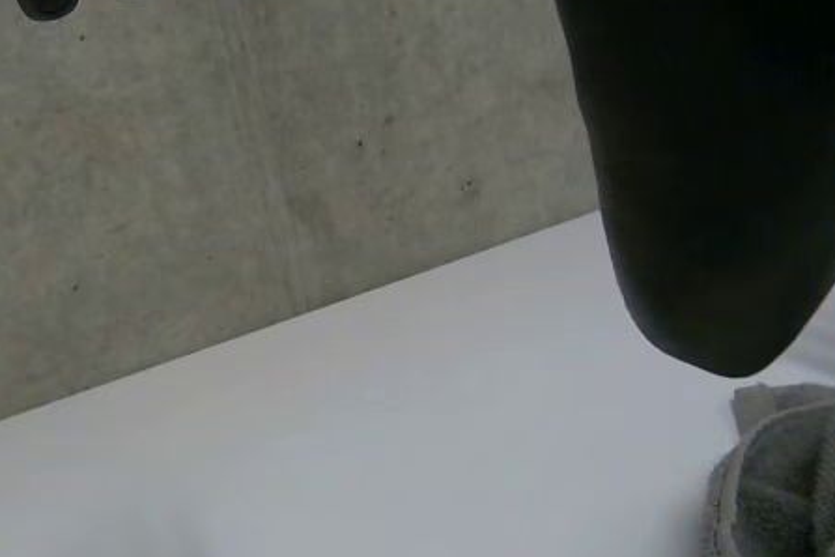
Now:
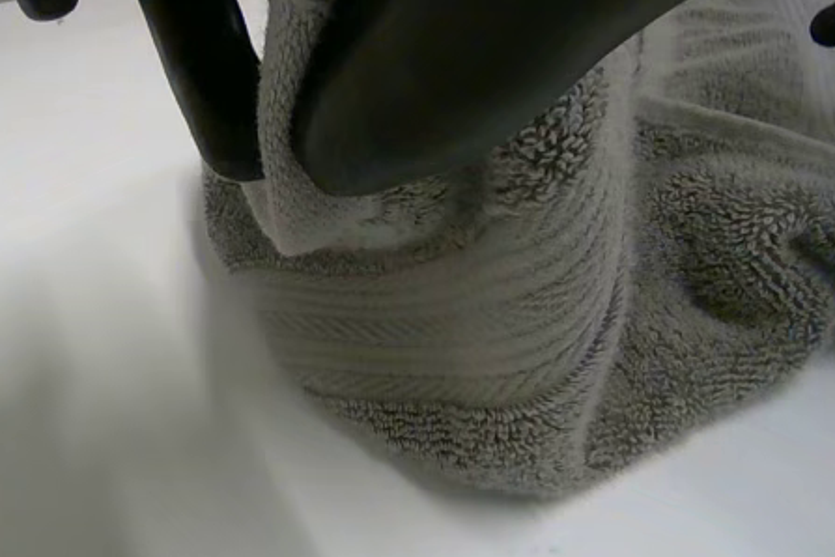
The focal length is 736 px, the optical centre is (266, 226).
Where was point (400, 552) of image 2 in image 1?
out of view
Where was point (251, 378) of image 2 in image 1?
out of view
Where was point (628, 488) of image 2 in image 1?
out of view
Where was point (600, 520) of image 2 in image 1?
out of view
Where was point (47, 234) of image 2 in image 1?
out of view
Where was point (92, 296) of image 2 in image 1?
out of view
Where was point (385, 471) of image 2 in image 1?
out of view
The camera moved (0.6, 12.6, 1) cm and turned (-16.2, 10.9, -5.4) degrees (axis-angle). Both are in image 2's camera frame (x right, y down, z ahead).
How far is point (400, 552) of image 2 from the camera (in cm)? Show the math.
In image 1: out of view, so can't triangulate
Estimated depth ≈ 20.9 cm
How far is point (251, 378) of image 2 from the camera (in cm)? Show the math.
In image 1: out of view, so can't triangulate
Estimated depth ≈ 27.4 cm
